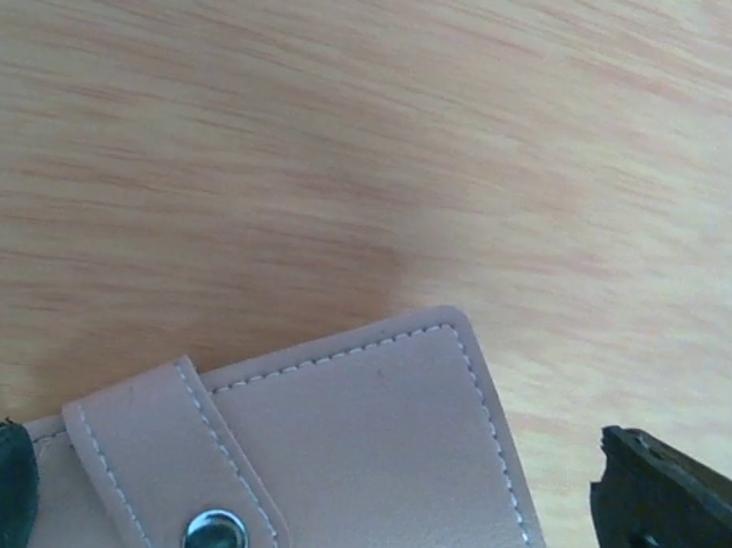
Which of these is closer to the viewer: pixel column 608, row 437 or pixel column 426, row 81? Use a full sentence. In the comparison between pixel column 608, row 437 and pixel column 426, row 81, the closer to the camera is pixel column 608, row 437.
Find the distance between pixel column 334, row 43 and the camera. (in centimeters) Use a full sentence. Pixel column 334, row 43 is at a depth of 11.0 cm.
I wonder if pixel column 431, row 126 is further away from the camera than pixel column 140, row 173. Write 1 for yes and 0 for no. 1
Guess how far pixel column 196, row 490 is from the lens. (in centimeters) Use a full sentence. From the lens, pixel column 196, row 490 is about 9.2 cm away.
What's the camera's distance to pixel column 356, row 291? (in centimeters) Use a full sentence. In this image, the depth of pixel column 356, row 291 is roughly 12.1 cm.
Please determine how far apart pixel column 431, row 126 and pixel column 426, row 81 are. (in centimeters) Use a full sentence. The vector from pixel column 431, row 126 to pixel column 426, row 81 has a length of 0.9 cm.
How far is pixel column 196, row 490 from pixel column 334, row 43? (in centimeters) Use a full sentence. In the real scene, pixel column 196, row 490 and pixel column 334, row 43 are separated by 7.8 cm, point to point.
